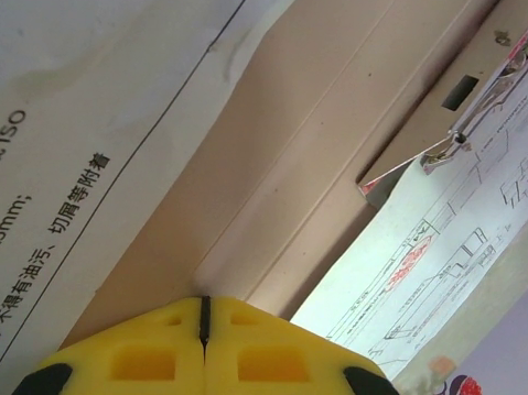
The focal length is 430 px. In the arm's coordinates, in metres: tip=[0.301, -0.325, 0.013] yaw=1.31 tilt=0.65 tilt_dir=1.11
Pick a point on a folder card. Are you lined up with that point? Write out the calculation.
Folder card: pixel (311, 116)
Going straight down, the gripper lands at: (205, 294)
Error right in the picture ≈ 0.024 m
Error up in the picture ≈ 0.037 m
Picture right, in the arm's axes = (cos(yaw), sin(yaw)) = (cos(1.31), sin(1.31)) = (0.258, 0.966)
Picture up, in the arm's axes = (-sin(yaw), cos(yaw)) = (-0.966, 0.258)
Move = error right · picture right + error up · picture up = 0.024 · (0.258, 0.966) + 0.037 · (-0.966, 0.258) = (-0.030, 0.033) m
Goal = tip + move = (0.301, -0.325) + (-0.030, 0.033) = (0.271, -0.292) m
Distance to move = √((-0.030)² + 0.033²) = 0.045 m
Lined up (within 0.02 m)? 0.045 ≥ 0.02, so no
